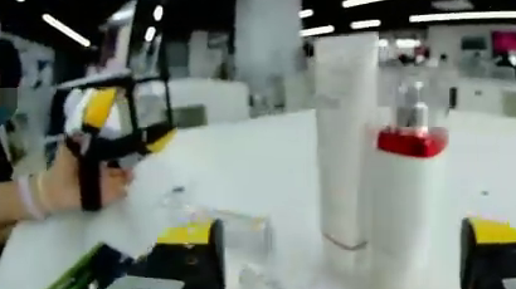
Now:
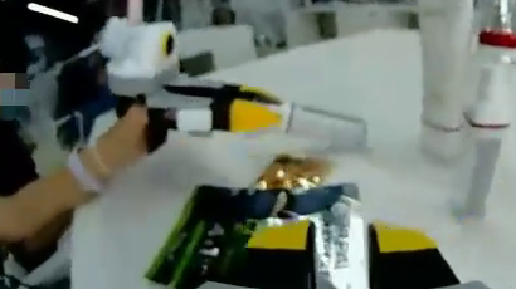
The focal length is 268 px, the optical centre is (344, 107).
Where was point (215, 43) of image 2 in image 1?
[210, 97]
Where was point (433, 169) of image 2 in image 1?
[327, 287]
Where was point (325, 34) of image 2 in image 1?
hidden
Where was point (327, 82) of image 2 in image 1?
[276, 159]
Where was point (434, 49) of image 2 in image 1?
[327, 146]
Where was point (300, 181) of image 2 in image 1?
hidden
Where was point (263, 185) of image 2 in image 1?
hidden
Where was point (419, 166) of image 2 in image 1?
[312, 281]
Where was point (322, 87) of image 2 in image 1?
[268, 164]
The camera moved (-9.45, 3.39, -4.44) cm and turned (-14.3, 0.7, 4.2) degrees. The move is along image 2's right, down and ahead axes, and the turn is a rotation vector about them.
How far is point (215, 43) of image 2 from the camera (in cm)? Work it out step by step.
Match in image 1: (210, 97)
Lens distortion: too large to triangulate
Depth by eye: about 193.7 cm
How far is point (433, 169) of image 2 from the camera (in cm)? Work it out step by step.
Match in image 1: (327, 287)
Lens distortion: too large to triangulate
Depth by eye: about 25.0 cm
